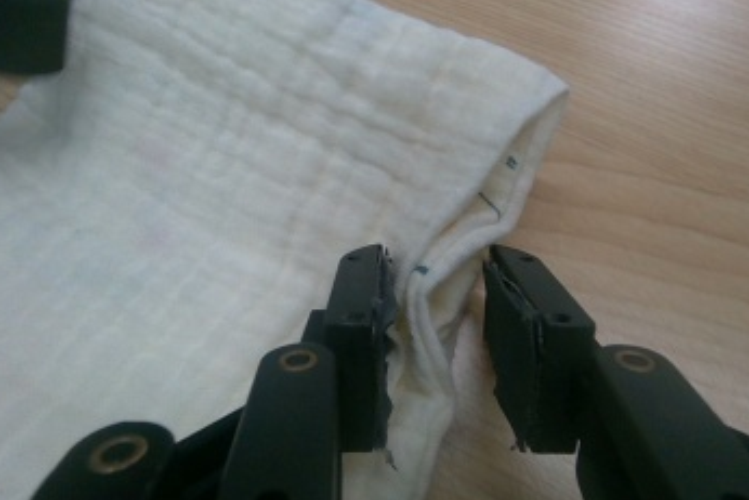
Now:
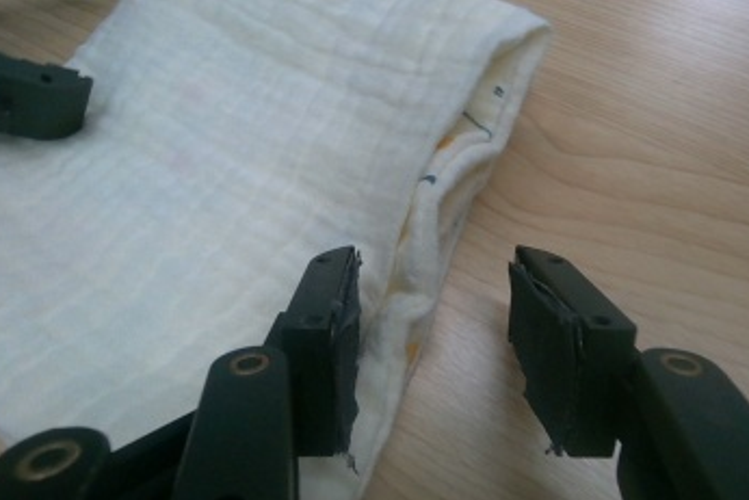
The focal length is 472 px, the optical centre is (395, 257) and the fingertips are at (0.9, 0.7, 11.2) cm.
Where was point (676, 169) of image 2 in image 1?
[618, 172]
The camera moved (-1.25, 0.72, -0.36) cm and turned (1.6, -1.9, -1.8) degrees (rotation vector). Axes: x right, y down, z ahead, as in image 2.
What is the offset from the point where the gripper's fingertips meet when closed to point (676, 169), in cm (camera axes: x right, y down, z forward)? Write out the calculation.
Match in image 1: (618, 172)
Lens distortion: small
Without the rotation = (618, 172) rotated by (-1.6, 1.9, 1.8) degrees = (639, 192)
Shift in x = 639 - 676 = -37 px
Pixels from centre = 639 - 395 = 244 px
Depth = (focal length * move right - pixels from centre * move ahead) / shift = (472 * (-1.25) - 244 * (-0.36)) / (-37) = (-590 - (-87.84)) / (-37) = -502.16 / (-37) = 13.6 cm
Right of the camera = (x - centre x) * depth / focal length = (676 - 395) * 13.6 / 472 = 8.1 cm
Down from the camera = (y - centre y) * depth / focal length = (169 - 257) * 13.6 / 472 = -2.5 cm
Offset = (right, down, depth) - fingertips = (8.1, -2.5, 13.6) - (0.9, 0.7, 11.2) = (7.2, -3.2, 2.4) cm
Between the fingers? no
